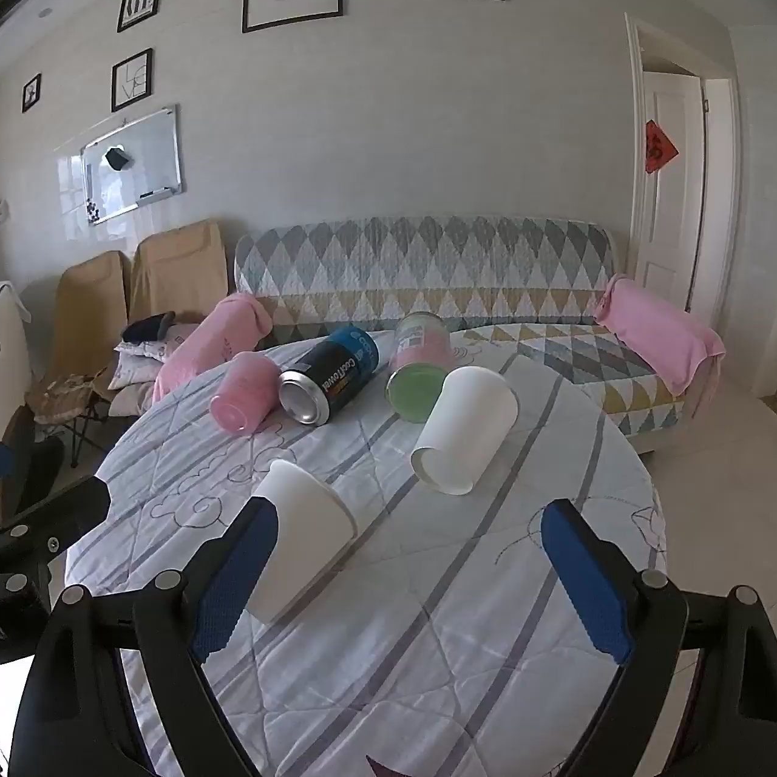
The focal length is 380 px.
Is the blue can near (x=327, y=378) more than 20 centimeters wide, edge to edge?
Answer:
No
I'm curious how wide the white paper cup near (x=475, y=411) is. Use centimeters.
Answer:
5.7
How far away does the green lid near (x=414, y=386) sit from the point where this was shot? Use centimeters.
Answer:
33.9
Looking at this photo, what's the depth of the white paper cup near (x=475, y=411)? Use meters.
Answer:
0.275
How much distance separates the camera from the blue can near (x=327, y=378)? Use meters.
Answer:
0.344
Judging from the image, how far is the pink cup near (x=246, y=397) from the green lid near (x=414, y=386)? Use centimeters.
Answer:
15.9
